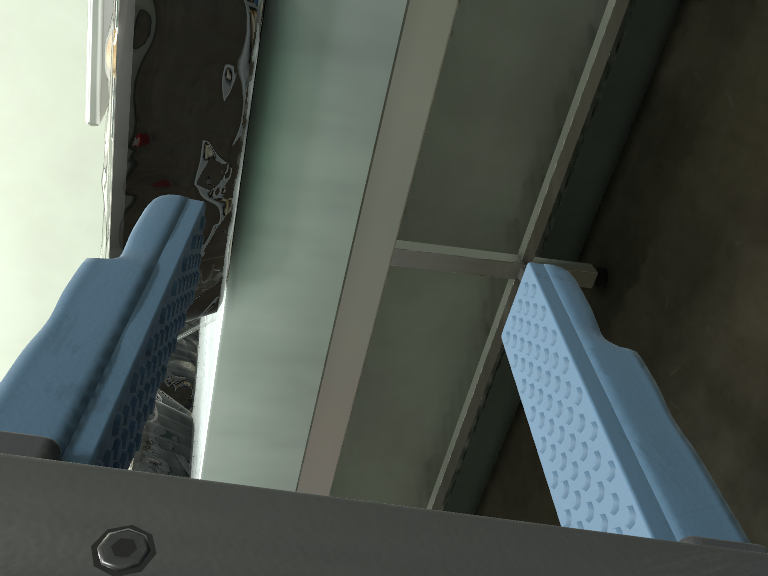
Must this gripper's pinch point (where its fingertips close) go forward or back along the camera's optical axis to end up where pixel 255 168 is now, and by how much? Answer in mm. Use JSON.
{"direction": "forward", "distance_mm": 80}

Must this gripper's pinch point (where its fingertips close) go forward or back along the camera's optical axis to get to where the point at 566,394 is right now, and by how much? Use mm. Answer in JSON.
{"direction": "back", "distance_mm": 32}

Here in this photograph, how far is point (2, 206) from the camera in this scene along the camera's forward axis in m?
1.298

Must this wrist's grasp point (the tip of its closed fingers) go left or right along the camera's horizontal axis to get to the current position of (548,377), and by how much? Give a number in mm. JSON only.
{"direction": "right", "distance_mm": 34}

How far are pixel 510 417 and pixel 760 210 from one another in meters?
0.871

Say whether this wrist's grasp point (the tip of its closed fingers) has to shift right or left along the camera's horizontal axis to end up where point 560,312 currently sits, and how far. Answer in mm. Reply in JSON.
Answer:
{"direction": "right", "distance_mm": 38}

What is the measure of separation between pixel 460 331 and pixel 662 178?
1.809 ft

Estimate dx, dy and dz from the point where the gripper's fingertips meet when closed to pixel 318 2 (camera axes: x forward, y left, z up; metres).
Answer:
(0.057, 0.015, 0.080)

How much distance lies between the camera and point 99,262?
0.373ft

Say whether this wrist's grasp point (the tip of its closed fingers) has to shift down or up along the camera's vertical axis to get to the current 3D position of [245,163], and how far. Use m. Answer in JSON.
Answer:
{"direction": "up", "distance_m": 0.037}

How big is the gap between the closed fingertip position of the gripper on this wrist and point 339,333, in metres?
0.218

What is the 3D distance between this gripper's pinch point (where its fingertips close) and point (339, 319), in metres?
0.213

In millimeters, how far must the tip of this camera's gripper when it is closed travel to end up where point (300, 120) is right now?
92

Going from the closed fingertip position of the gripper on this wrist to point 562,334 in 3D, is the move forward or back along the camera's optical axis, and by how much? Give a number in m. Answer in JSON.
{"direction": "back", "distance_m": 0.024}

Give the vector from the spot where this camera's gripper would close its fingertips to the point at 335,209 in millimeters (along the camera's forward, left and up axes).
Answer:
(92, 12, 23)

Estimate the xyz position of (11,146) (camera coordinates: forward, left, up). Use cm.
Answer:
(124.6, 64.6, 24.6)

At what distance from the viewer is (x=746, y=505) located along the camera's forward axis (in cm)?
104.7

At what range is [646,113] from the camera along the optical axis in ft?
4.533

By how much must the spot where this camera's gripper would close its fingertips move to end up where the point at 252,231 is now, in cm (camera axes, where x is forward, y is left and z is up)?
(9.1, 4.0, 1.6)

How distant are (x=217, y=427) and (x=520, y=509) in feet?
5.080
